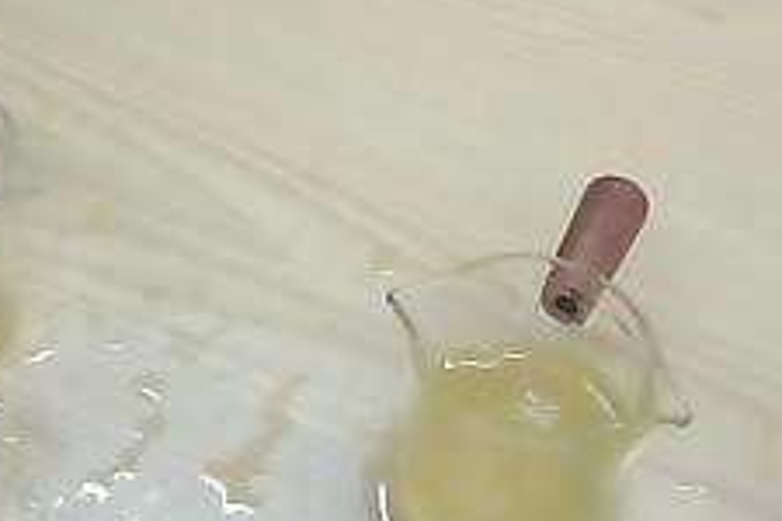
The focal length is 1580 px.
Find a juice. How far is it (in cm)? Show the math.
Location: (512, 446)
Edge pixels: (399, 436), (617, 484)
Span in the image = sqrt((617 - 399)^2 + (484 - 436)^2) = 223 px
Actual span ≈ 5.6 cm
Distance = focal length * actual span / span in the image = 1580 * 5.6 / 223 = 39.7 cm
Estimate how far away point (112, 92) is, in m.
0.519
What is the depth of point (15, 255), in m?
0.459
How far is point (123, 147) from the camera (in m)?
0.498
